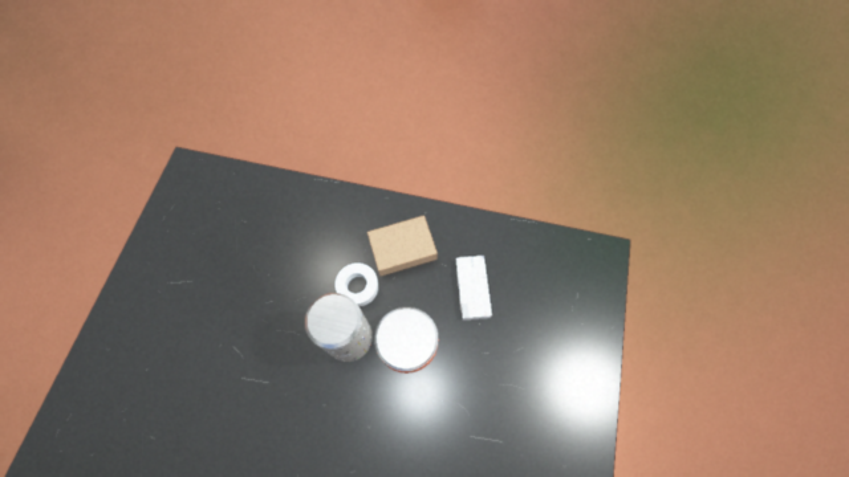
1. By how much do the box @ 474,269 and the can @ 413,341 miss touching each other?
4.1 cm
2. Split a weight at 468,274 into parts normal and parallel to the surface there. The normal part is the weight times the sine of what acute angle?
90°
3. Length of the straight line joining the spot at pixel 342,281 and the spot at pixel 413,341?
13.6 cm
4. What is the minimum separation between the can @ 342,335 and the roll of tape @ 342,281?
1.3 cm
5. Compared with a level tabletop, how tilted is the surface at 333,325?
0°
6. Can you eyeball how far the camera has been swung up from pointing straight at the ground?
22°
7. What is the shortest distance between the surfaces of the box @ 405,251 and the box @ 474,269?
2.9 cm
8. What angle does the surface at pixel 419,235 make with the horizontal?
0°
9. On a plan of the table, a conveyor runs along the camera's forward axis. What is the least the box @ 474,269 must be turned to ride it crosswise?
86°
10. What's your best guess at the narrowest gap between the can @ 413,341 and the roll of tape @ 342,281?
3.7 cm
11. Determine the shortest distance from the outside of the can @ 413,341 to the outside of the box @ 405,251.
6.2 cm
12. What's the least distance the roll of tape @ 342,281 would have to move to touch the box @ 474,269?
11.8 cm
